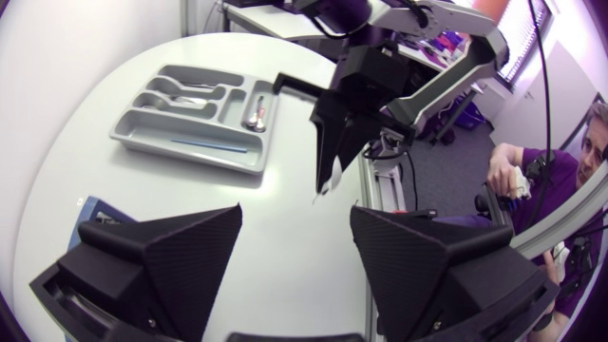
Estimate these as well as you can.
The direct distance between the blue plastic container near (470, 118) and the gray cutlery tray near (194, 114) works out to 273.8 centimetres.
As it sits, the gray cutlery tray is 5.7 centimetres tall.
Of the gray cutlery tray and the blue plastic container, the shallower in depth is the gray cutlery tray.
